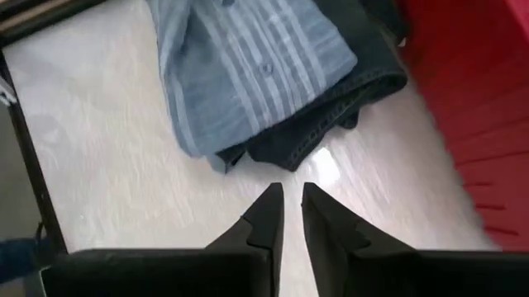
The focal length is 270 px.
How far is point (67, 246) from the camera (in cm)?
40.8
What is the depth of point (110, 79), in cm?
45.4
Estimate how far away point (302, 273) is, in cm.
39.0
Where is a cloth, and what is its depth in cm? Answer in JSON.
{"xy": [256, 54], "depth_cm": 28.6}
